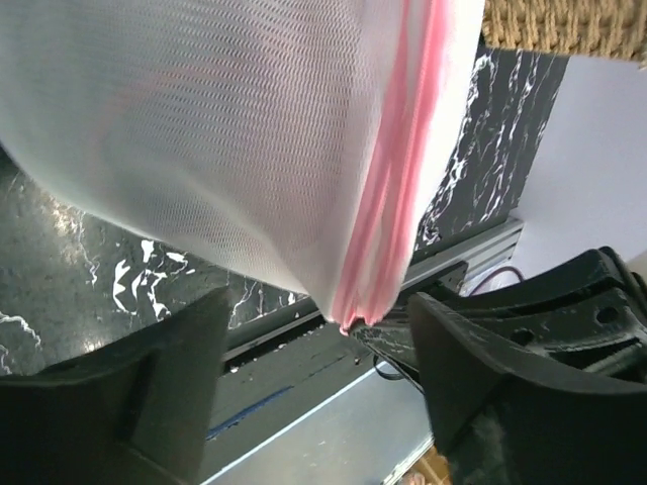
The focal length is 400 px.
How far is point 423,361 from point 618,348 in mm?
96

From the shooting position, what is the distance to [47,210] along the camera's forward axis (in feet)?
0.62

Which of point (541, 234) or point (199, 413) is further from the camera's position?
point (541, 234)

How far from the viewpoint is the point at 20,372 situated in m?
0.21

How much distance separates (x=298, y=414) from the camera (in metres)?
0.43

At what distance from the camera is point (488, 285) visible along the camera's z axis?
0.72 m

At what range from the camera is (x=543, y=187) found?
0.66 metres

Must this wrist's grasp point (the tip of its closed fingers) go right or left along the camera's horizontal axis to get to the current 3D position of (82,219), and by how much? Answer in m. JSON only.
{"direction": "left", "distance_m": 0.123}

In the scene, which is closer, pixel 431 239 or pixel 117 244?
pixel 117 244

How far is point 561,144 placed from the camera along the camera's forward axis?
0.62 metres

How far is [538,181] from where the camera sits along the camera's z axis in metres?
0.66

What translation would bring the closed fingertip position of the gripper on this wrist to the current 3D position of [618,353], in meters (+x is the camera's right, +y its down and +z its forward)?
(0.116, 0.022, 0.002)

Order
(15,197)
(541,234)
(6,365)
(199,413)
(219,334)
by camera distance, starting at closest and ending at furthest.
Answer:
(199,413), (219,334), (15,197), (6,365), (541,234)

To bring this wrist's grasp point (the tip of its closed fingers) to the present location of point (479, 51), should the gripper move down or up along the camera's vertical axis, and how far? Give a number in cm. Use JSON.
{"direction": "up", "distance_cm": 21.3}

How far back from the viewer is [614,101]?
1.849ft

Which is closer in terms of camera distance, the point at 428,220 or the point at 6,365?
the point at 6,365

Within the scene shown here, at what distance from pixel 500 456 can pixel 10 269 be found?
21.9cm

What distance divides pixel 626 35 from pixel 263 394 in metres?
0.42

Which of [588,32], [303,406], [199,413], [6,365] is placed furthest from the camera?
[303,406]

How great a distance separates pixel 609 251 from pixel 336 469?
1.727 ft

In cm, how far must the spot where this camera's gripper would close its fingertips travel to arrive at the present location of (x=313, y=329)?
24.7

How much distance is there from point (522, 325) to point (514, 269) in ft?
2.09

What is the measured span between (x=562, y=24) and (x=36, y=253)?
40.3 centimetres

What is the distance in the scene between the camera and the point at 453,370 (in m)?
0.09

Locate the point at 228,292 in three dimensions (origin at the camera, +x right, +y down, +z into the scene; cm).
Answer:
(-7.1, 3.4, 29.1)

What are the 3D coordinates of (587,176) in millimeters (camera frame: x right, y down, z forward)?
(413, -110, 612)

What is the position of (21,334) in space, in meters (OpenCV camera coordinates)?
(-0.158, 0.046, 0.203)
